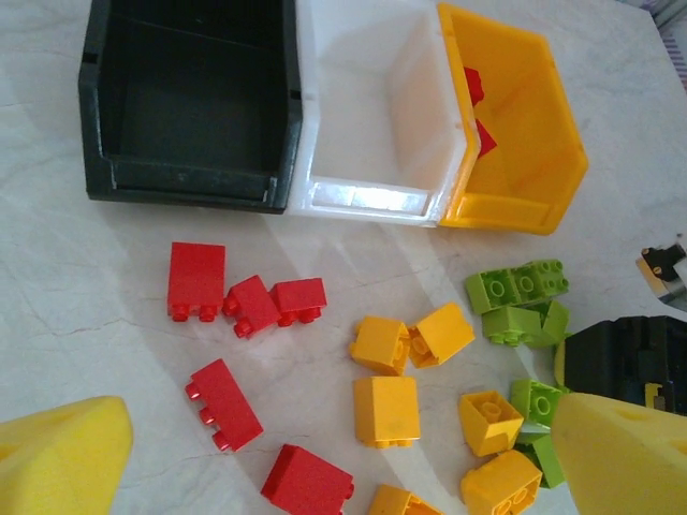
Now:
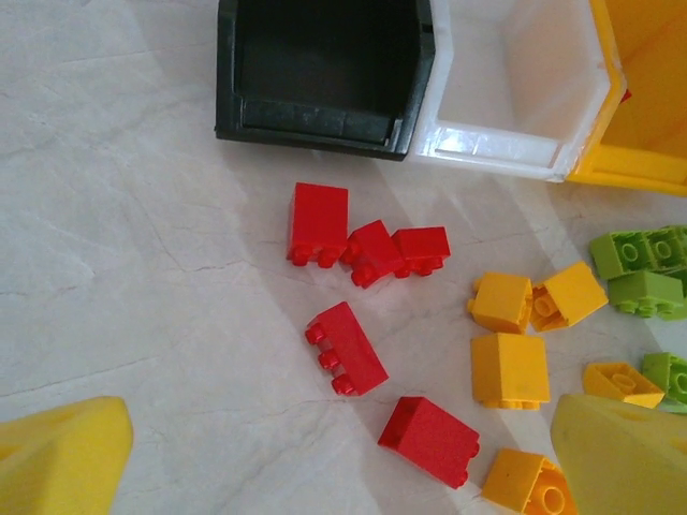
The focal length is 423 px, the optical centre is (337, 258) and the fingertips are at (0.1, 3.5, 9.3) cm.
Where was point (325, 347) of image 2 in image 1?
[202, 404]
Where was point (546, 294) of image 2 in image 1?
[419, 335]
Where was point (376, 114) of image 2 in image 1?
[252, 172]
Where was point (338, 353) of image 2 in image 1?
[213, 410]
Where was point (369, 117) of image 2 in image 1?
[246, 175]
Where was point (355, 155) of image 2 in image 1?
[235, 210]
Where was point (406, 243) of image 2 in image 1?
[284, 295]
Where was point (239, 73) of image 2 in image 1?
[118, 129]
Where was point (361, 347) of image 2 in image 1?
[236, 402]
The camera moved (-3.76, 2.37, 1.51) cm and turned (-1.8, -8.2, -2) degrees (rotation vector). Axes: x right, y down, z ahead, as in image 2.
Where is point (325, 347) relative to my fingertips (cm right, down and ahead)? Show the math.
In image 1: (202, 404)
Lens distortion: small
Without the rotation = (202, 404) rotated by (1.8, 8.2, 2) degrees = (263, 381)
Disparity in x = 263 - 325 = -62 px
Pixels from centre = 263 - 337 = -74 px
Depth = (focal length * move right - pixels from centre * move ahead) / disparity = (423 * (-3.76) - (-74) * 1.51) / (-62) = (-1590.48 - (-111.74)) / (-62) = -1478.74 / (-62) = 23.9 cm
Right of the camera = (x - centre x) * depth / focal length = (325 - 337) * 23.9 / 423 = -0.7 cm
Down from the camera = (y - centre y) * depth / focal length = (347 - 258) * 23.9 / 423 = 5.0 cm
From the fingertips = (right, down, depth) - fingertips = (-0.7, 5.0, 23.9) - (0.1, 3.5, 9.3) = (-0.8, 1.5, 14.6) cm
If I closed now, would that point be between the fingertips? no
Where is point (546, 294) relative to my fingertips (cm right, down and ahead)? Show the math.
In image 1: (419, 335)
Lens distortion: small
Without the rotation = (419, 335) rotated by (1.8, 8.2, 2) degrees = (481, 328)
Disparity in x = 481 - 546 = -65 px
Pixels from centre = 481 - 337 = 144 px
Depth = (focal length * move right - pixels from centre * move ahead) / disparity = (423 * (-3.76) - 144 * 1.51) / (-65) = (-1590.48 - 217.44) / (-65) = -1807.92 / (-65) = 27.8 cm
Right of the camera ≈ 13.9 cm
Down from the camera ≈ 2.4 cm
From the fingertips = (right, down, depth) - fingertips = (13.9, 2.4, 27.8) - (0.1, 3.5, 9.3) = (13.8, -1.1, 18.5) cm
If I closed now, would that point be between the fingertips? no
